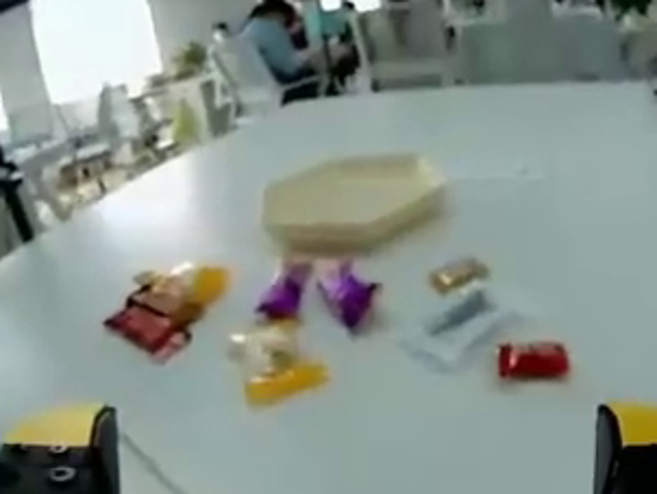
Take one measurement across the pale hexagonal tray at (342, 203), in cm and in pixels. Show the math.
Actual size ≈ 19.6 cm
Opposite edges: (263, 211), (443, 199)
Size in the image = sqrt((443 - 263)^2 + (211 - 199)^2) = 180 px
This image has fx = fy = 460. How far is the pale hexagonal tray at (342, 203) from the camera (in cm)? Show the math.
Depth = focal length * actual size / size in the image = 460 * 19.6 / 180 = 50.1 cm
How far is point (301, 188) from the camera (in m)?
0.569
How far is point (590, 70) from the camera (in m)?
1.130
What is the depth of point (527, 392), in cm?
23.3
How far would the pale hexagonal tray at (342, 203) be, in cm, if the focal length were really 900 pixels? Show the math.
Depth = focal length * actual size / size in the image = 900 * 19.6 / 180 = 98.0 cm
